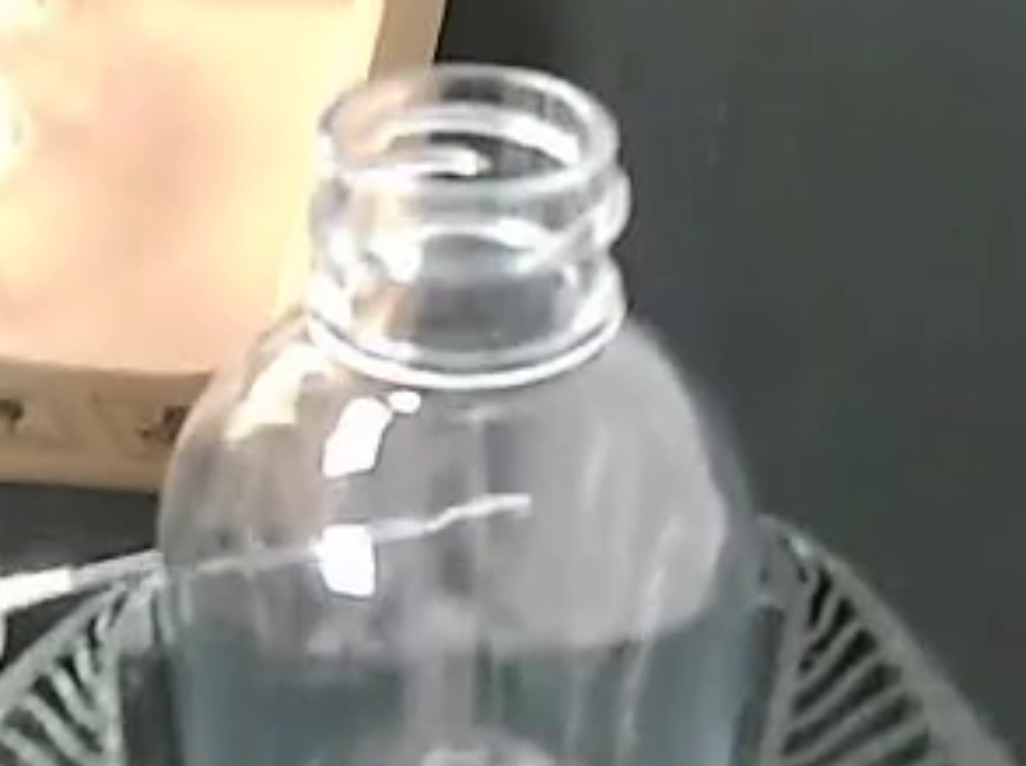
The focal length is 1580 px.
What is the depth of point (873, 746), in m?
0.096
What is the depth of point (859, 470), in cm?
29.3
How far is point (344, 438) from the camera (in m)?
0.102
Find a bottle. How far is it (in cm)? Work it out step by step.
Pixel: (467, 708)
Opposite edges: (166, 622), (754, 622)
Size in pixels = 754 - 166 = 588 px
True size ~ 4.1 cm
Distance from the camera = focal length * true size / size in pixels = 1580 * 4.1 / 588 = 11.0 cm
